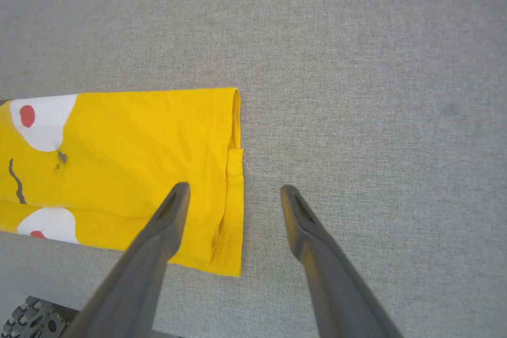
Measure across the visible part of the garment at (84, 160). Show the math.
Actual size: about 12.7 cm
Edge pixels: (84, 93), (84, 244)
Size in the image = 244 - 93 = 151 px
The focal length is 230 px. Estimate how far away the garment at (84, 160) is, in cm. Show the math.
Distance from the camera = focal length * actual size / size in the image = 230 * 12.7 / 151 = 19.3 cm
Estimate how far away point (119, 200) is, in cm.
18.4
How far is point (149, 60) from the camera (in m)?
0.193
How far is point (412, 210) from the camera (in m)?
0.147
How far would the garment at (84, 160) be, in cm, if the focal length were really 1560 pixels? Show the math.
Distance from the camera = focal length * actual size / size in the image = 1560 * 12.7 / 151 = 131.2 cm
